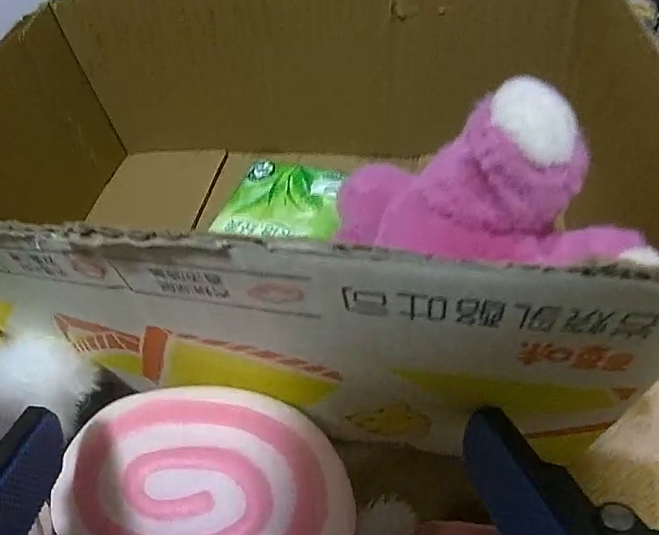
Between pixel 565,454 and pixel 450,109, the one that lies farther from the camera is pixel 450,109.
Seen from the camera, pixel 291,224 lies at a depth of 18 cm.
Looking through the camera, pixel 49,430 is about 9 cm away.
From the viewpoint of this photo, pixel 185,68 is 22 cm away.
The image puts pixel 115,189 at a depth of 26 cm.
